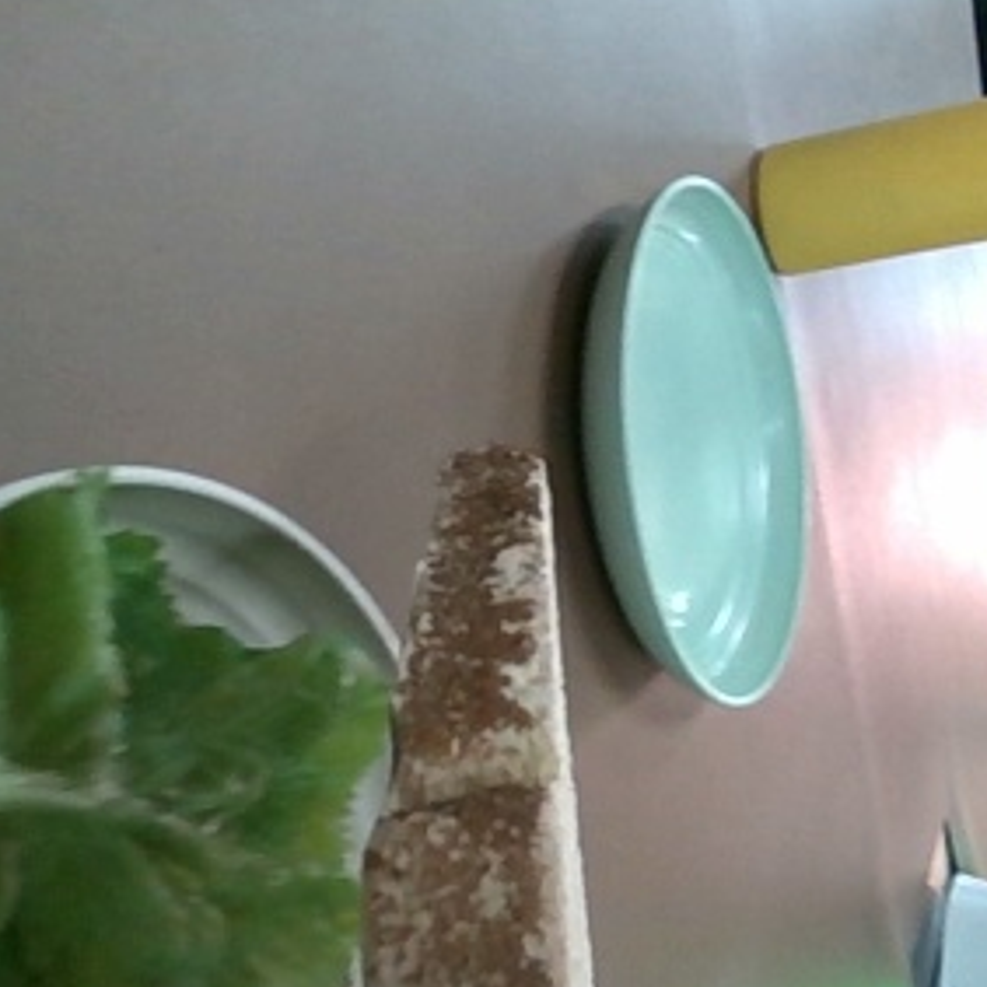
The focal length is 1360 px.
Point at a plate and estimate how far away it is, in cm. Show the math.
Pixel: (694, 439)
Edges: (672, 184), (715, 697)
Apparent span = √((715 − 672)² + (697 − 184)²) = 515 px
Real span ≈ 19.2 cm
Distance = focal length × real span ÷ apparent span = 1360 × 19.2 ÷ 515 = 50.7 cm
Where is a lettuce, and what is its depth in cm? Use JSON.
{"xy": [1, 799], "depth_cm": 18.8}
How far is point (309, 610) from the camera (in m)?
0.293
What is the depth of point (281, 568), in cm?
28.4
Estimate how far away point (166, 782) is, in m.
0.209
